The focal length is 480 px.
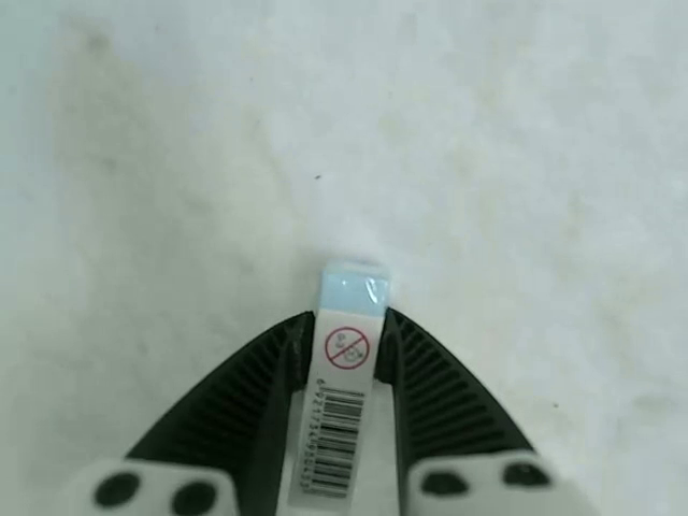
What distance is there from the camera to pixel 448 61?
133 millimetres

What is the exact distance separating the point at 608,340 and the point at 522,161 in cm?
5.7

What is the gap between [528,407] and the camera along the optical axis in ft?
0.481

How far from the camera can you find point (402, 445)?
0.298ft

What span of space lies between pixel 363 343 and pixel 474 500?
0.057 m

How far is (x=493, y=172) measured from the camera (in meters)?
0.137

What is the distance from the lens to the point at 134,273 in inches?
6.24

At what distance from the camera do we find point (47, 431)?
17.6 cm

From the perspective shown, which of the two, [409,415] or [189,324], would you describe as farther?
[189,324]

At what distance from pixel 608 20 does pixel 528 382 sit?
10.1cm

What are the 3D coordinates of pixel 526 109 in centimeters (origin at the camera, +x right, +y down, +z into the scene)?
(4.6, -4.1, 13.2)

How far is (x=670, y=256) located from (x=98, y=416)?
0.189 meters

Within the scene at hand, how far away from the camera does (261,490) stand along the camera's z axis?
0.090 metres

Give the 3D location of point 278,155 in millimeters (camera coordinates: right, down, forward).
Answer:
(-23, -31, 145)

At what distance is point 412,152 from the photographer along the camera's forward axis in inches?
5.47

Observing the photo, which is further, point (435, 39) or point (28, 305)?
point (28, 305)

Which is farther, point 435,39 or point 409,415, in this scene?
point 435,39
